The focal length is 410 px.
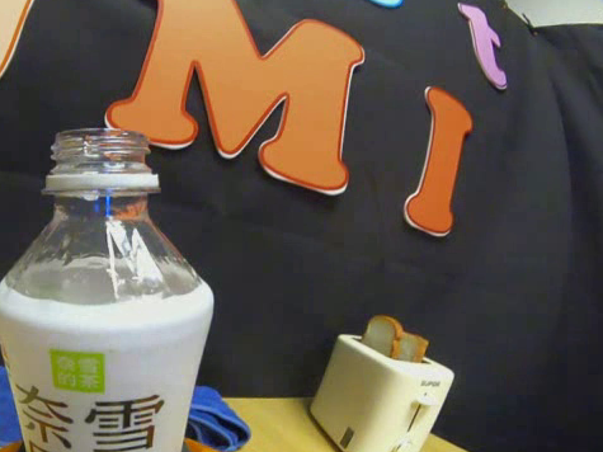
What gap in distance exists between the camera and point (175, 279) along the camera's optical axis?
84 mm

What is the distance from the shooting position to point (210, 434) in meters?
0.424

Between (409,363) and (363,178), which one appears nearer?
(409,363)

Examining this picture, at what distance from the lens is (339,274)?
0.639 m

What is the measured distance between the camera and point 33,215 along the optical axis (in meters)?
0.388

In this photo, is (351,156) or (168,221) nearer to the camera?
(168,221)

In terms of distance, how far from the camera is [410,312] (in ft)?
2.522

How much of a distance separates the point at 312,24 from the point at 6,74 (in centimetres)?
48.2

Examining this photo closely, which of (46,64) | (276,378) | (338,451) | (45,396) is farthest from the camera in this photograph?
(276,378)

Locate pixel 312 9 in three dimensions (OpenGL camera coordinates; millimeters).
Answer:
(73, 420, -632)

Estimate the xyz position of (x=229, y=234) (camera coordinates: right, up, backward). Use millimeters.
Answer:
(-96, -13, -533)

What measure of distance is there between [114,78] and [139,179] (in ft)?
1.436

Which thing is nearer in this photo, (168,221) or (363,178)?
(168,221)

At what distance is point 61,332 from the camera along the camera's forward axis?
0.064 metres

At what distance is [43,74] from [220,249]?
342mm

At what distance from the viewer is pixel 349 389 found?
56.3cm

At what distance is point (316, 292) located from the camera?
0.621m

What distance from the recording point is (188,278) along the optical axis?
88mm

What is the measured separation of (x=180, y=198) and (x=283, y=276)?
20.0cm

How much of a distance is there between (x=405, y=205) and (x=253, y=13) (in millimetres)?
421

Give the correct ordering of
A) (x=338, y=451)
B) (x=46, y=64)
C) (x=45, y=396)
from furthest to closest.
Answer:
(x=338, y=451)
(x=46, y=64)
(x=45, y=396)

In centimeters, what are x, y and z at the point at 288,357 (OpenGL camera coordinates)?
(-0.9, -23.2, -62.7)

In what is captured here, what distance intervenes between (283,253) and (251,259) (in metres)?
0.051
